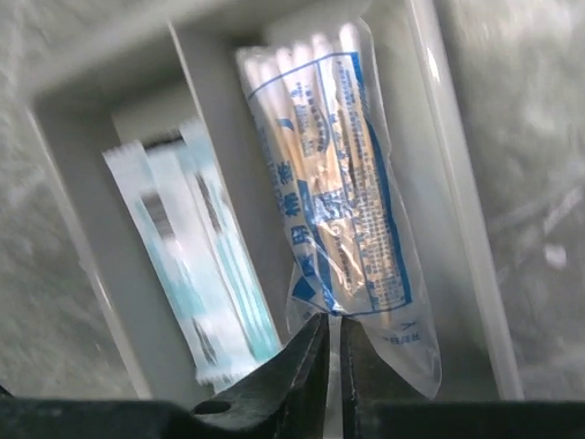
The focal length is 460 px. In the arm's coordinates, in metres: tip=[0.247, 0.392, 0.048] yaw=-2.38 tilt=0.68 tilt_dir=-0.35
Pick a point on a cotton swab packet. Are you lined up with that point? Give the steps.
Cotton swab packet: at (312, 96)
Where the gripper would land, going straight down: (362, 297)
Offset right in the picture: about -0.008 m
Offset up in the picture: about 0.071 m
Picture right, in the arm's axes = (cos(yaw), sin(yaw)) = (cos(-2.38), sin(-2.38)) = (-0.724, -0.690)
Picture up, in the arm's axes = (-sin(yaw), cos(yaw)) = (0.690, -0.724)
Move = offset right * picture right + offset up * picture up = -0.008 * (-0.724, -0.690) + 0.071 * (0.690, -0.724) = (0.055, -0.046) m
Goal = tip + move = (0.247, 0.392) + (0.055, -0.046) = (0.302, 0.346) m
Length of the move = sqrt(0.055^2 + (-0.046)^2) = 0.072 m
Lined up (within 0.02 m)? 0.072 >= 0.02, so no
